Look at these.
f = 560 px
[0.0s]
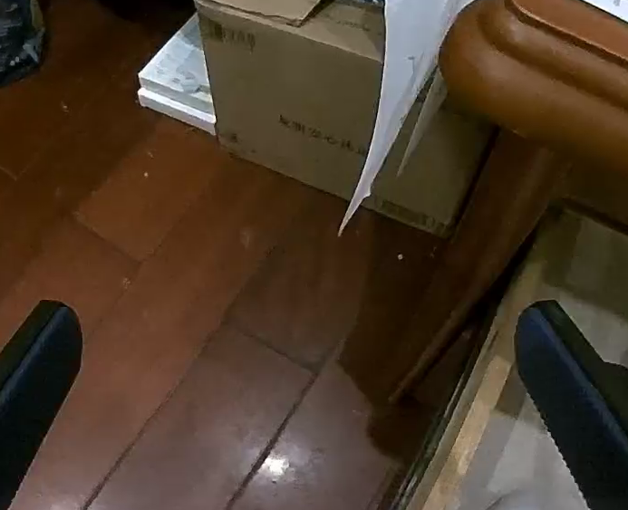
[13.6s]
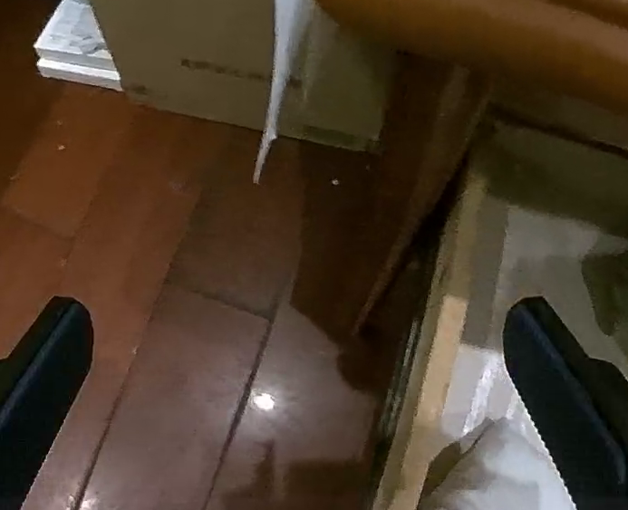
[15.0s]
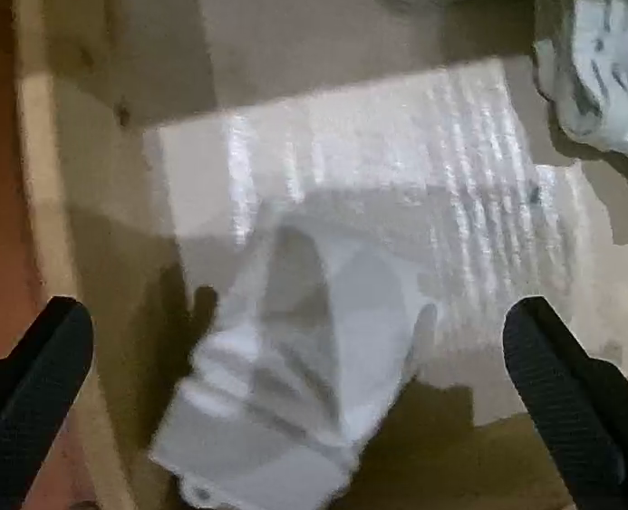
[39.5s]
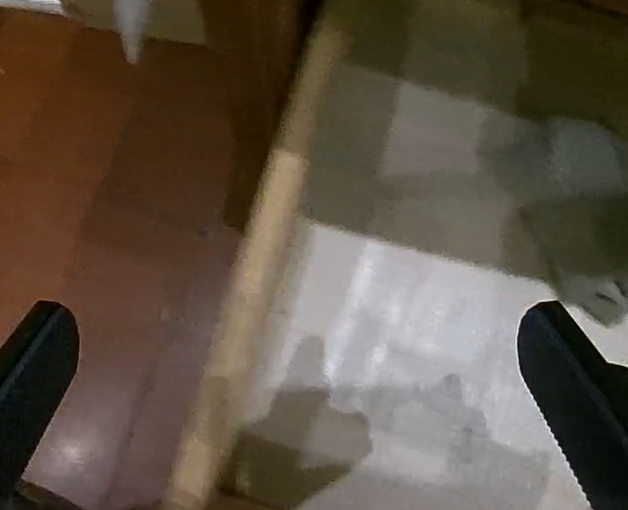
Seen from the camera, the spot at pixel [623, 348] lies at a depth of 0.249 m.
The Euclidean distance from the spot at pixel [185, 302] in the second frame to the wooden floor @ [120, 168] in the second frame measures 0.175 m.
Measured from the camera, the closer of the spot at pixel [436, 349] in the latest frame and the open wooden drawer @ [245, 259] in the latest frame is the open wooden drawer @ [245, 259] in the latest frame.
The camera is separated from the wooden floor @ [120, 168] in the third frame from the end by 0.604 m.
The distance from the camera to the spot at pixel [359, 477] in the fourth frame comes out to 0.236 m.
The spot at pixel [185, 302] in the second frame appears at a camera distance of 0.560 m.
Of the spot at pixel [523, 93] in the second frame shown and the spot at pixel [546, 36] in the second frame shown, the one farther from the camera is the spot at pixel [523, 93] in the second frame shown.
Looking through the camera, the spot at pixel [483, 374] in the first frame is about 0.244 m away.
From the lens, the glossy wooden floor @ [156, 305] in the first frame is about 0.605 m away.
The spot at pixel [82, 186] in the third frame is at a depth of 0.143 m.
